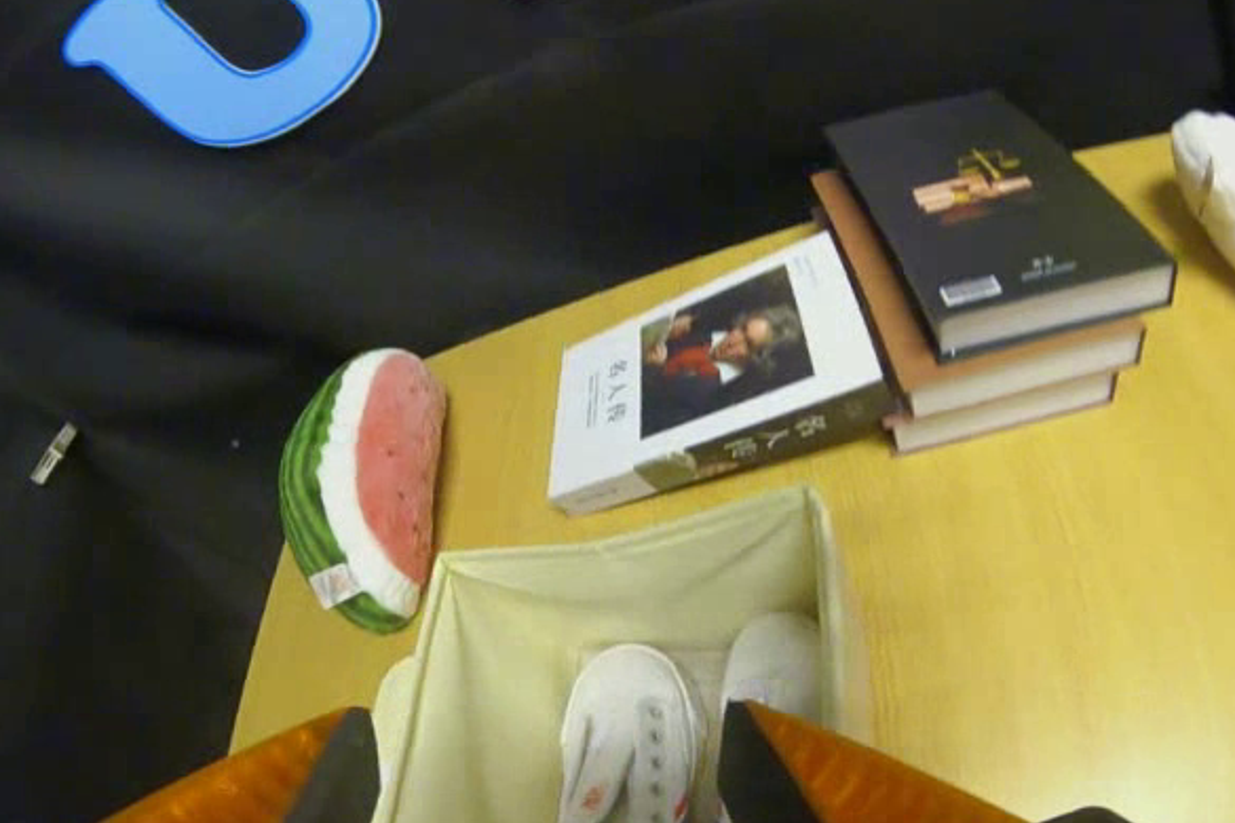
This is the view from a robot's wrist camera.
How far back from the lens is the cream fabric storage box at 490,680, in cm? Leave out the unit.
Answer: 35.9
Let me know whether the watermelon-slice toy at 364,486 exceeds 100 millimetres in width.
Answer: Yep.
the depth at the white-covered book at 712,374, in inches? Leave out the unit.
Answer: 18.9
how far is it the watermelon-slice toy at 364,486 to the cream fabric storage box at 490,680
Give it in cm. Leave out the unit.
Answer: 25.4
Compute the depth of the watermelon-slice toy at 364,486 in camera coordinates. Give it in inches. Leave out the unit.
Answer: 21.8
